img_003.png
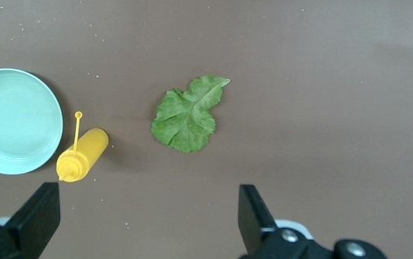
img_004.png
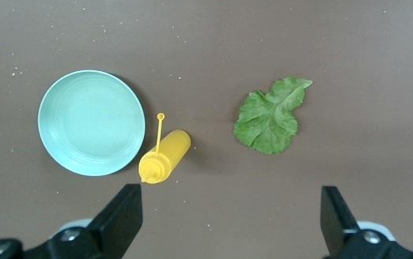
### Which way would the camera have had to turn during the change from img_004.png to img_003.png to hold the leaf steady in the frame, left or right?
left

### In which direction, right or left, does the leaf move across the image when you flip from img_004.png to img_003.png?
left

